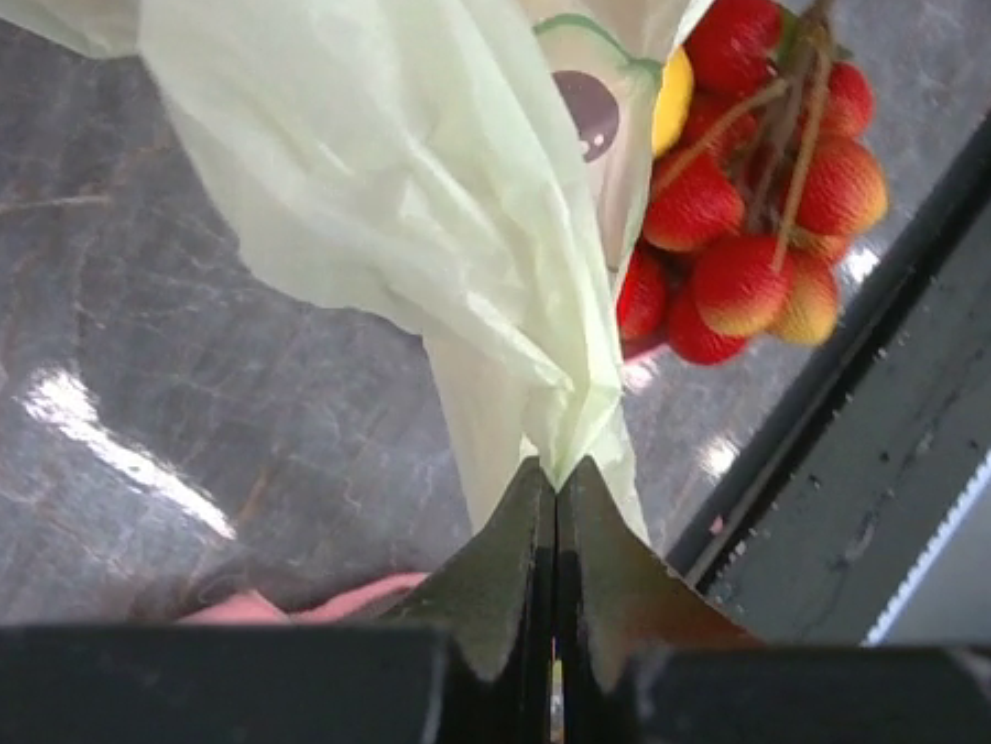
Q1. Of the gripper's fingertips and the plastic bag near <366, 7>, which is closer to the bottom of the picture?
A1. The gripper's fingertips.

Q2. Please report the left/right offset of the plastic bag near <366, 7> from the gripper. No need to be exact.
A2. Left 3 centimetres.

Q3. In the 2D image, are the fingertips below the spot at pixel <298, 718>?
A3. No.

